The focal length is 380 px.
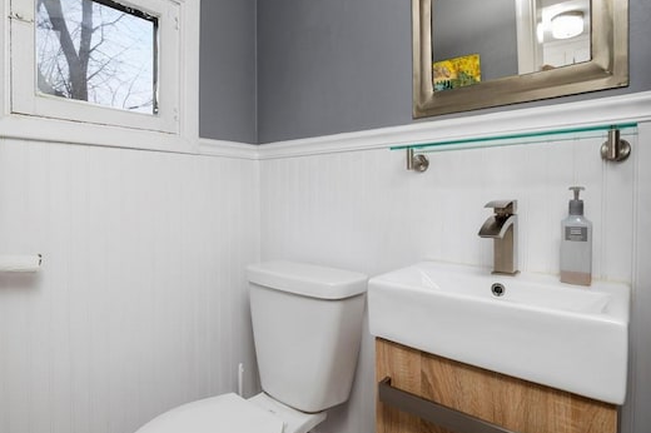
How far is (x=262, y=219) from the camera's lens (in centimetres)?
169

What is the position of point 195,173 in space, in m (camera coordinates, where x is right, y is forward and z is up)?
(-0.51, 1.43, 0.17)

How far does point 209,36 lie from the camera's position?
4.78ft

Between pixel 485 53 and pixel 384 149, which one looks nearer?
pixel 485 53

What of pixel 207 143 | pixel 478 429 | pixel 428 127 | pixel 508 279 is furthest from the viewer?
pixel 207 143

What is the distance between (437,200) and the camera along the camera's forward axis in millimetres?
1189

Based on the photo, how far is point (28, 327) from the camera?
3.43 ft

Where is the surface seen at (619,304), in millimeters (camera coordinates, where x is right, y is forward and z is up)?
(570, 787, -170)

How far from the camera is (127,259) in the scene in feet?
4.10

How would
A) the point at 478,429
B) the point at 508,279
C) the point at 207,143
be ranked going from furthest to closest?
the point at 207,143 → the point at 508,279 → the point at 478,429

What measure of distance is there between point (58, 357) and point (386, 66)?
1384 mm

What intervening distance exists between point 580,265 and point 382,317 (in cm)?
47

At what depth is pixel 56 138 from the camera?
1061 mm

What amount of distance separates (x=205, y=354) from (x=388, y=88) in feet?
4.01

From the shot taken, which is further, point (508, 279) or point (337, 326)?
point (337, 326)

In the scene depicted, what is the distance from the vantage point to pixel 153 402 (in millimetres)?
1342

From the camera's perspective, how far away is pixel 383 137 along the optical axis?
50.4 inches

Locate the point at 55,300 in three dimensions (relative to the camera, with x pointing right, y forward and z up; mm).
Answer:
(-816, 1097, -254)

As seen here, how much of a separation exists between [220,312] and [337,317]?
1.95 ft

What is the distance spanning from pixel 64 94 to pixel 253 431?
1.15 meters

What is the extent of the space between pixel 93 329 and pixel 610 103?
1.57m

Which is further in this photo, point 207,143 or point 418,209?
point 207,143

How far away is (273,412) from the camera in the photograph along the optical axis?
128cm
